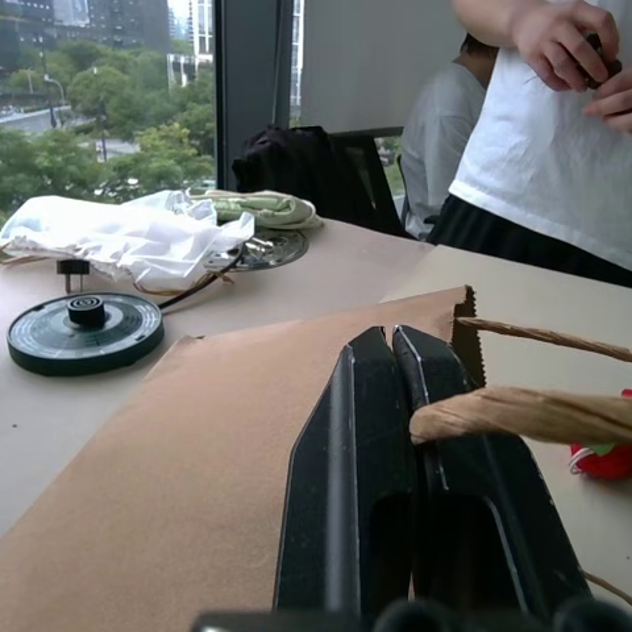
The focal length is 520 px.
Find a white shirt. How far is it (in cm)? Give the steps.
Position in the image: (447, 111)
Edges: (409, 202), (464, 67)
Apparent size = √((464 − 409)² + (202 − 67)²) = 146 px
True size ≈ 28.6 cm
Depth = focal length × true size ÷ apparent size = 520 × 28.6 ÷ 146 = 101.9 cm
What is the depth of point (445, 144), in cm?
96.4
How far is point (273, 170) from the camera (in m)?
0.912
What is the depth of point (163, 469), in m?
0.156
